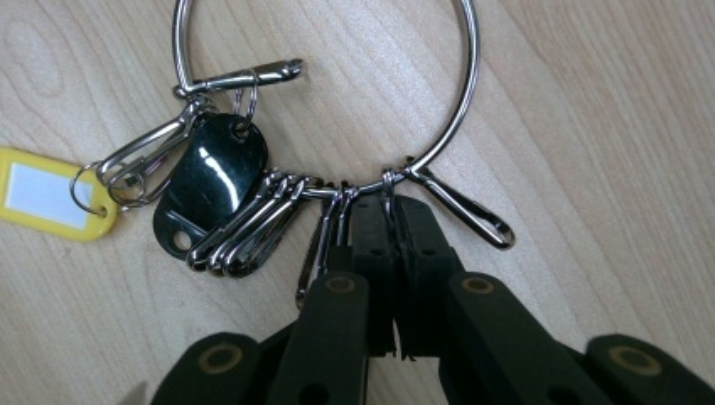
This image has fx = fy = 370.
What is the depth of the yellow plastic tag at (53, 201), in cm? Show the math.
Physical span ≈ 2.2 cm
Edges: (45, 232), (64, 162)
Span in the image = √((64 − 45)² + (232 − 162)²) = 73 px
Depth = focal length × physical span ÷ span in the image = 370 × 2.2 ÷ 73 = 11.2 cm
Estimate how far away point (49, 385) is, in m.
0.115
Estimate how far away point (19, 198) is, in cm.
10.7
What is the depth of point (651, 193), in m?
0.109
